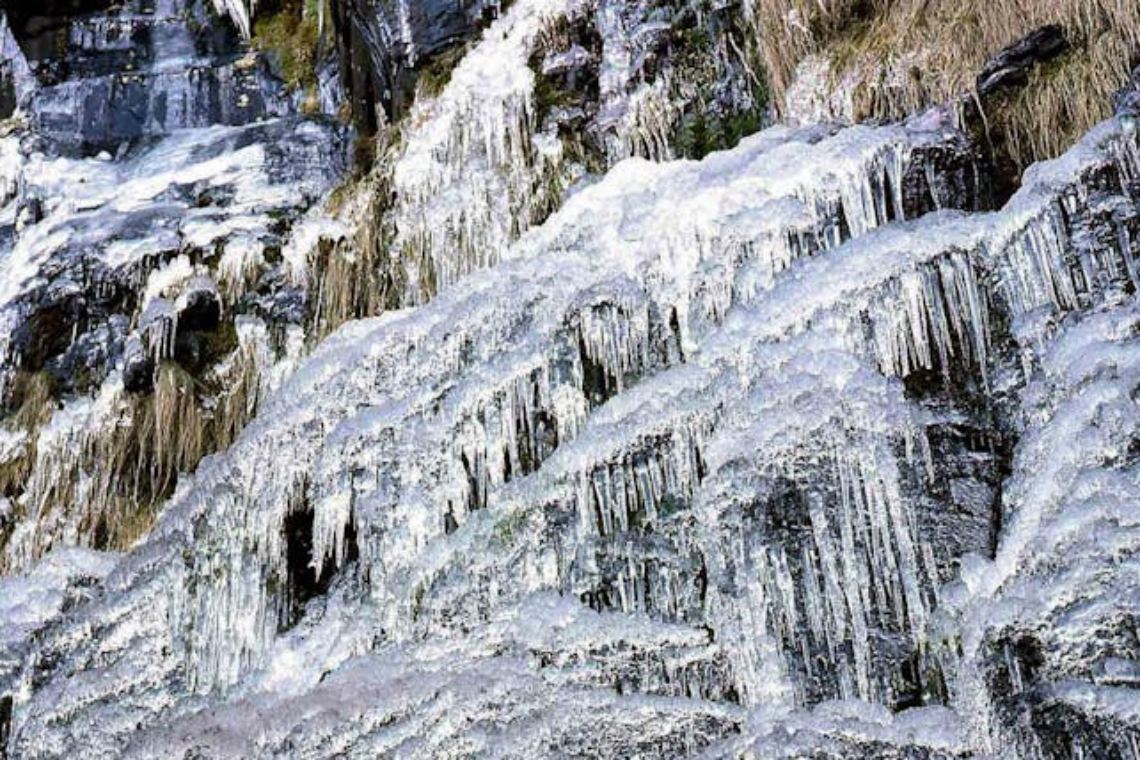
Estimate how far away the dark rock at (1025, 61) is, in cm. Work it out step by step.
Endpoints: (977, 94), (1064, 27)
Physical size ≈ 36.4 cm
Size in the image = sqrt((1064 - 977)^2 + (94 - 27)^2) = 110 px
Focal length ≈ 1500 px
Distance from the camera = focal length * physical size / size in the image = 1500 * 36.4 / 110 = 496.4 cm
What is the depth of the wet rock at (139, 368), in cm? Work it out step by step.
Endpoints: (145, 335), (141, 393)
Physical size ≈ 26.2 cm
Size in the image = sqrt((145 - 141)^2 + (393 - 335)^2) = 58 px
Distance from the camera = focal length * physical size / size in the image = 1500 * 26.2 / 58 = 677.6 cm
